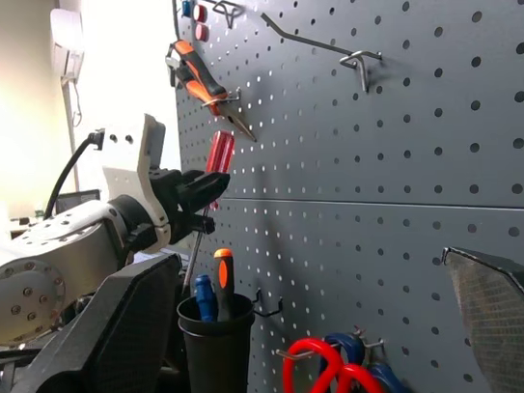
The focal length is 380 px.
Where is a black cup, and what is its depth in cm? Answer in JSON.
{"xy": [213, 362], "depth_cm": 40.8}
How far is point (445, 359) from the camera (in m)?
0.25
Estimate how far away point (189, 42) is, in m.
0.54
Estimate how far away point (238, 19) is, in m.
0.42
